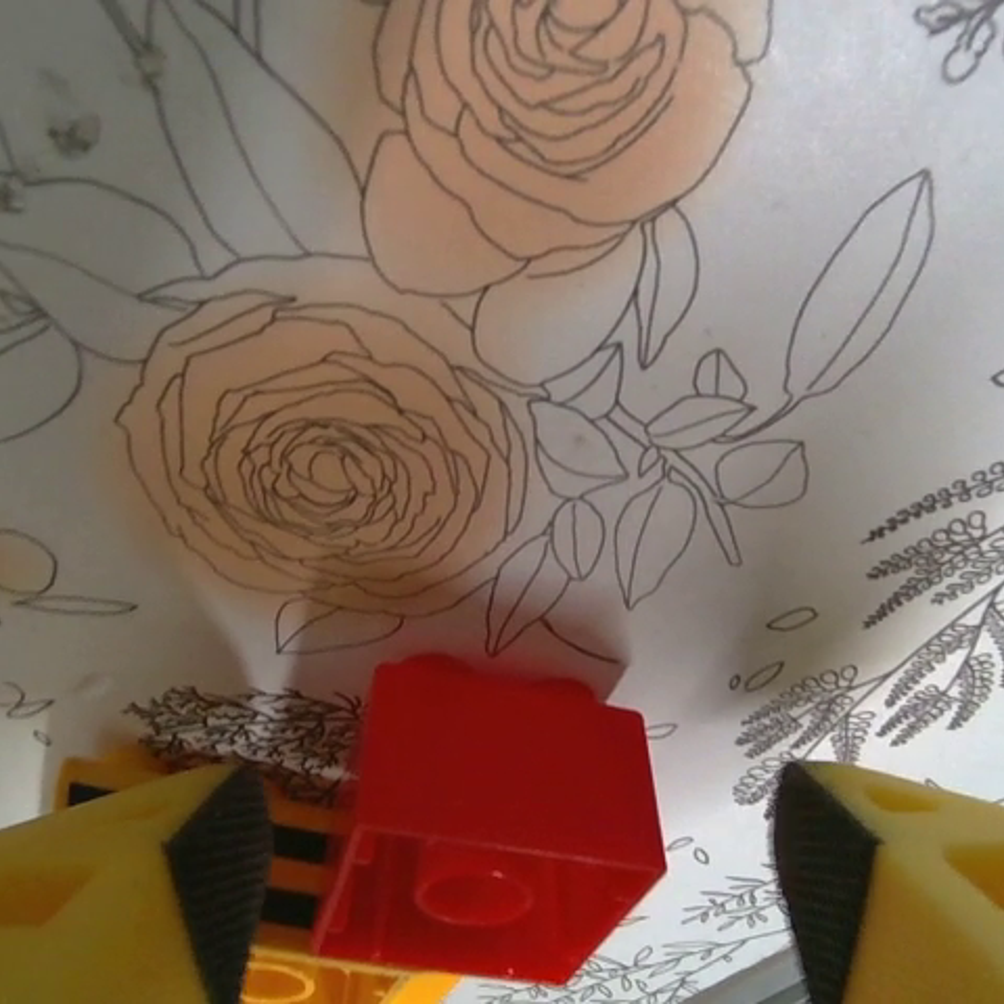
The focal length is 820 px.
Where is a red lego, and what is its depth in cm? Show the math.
Position in the image: (498, 816)
Opposite edges: (353, 799), (663, 860)
Size in pixels = √((663 - 353)² + (860 - 799)²) = 316 px
Actual size ≈ 3.1 cm
Distance from the camera = focal length · actual size / size in pixels = 820 · 3.1 / 316 = 8.0 cm
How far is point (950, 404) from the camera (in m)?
0.074
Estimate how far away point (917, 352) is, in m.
0.070
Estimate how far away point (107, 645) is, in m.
0.095
